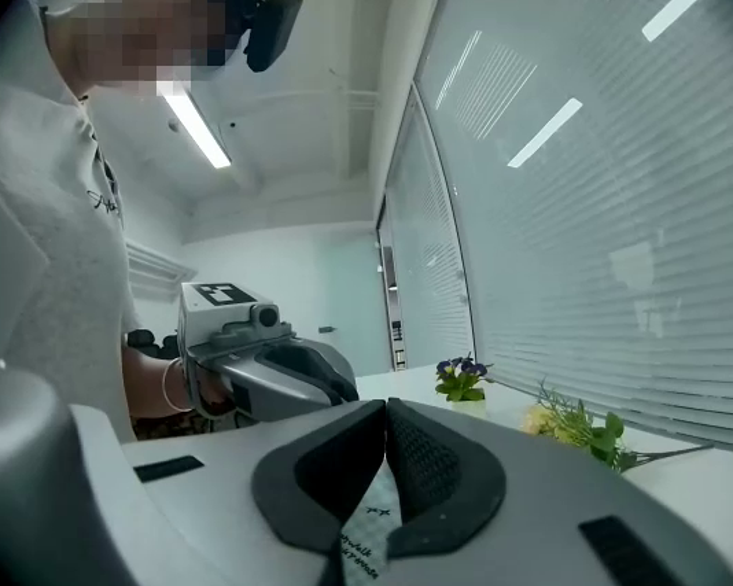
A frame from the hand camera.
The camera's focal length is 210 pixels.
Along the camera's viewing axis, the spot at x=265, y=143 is 7.5 feet out.
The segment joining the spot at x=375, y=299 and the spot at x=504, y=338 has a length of 7.2 feet.
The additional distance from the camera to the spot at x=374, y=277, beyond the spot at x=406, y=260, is 4.1 feet.
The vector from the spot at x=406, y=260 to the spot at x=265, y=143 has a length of 8.2 feet.
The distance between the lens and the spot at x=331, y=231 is 9.3 feet.
